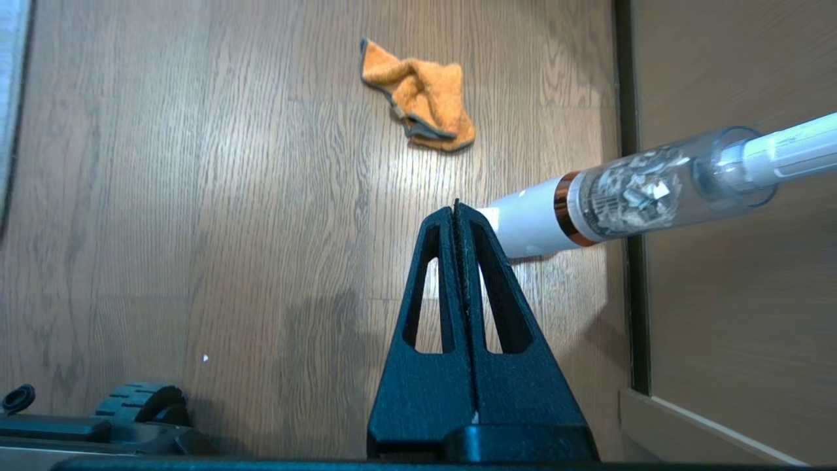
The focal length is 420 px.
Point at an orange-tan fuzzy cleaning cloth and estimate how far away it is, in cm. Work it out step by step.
Position in the image: (420, 84)
Edges: (406, 134), (425, 61)
Size in the image = √((425 − 406)² + (134 − 61)²) = 75 px
Actual size ≈ 10.5 cm
Depth = focal length × actual size ÷ size in the image = 420 × 10.5 ÷ 75 = 58.8 cm
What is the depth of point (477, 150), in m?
0.627
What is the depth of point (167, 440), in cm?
37.3
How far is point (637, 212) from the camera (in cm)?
33.5
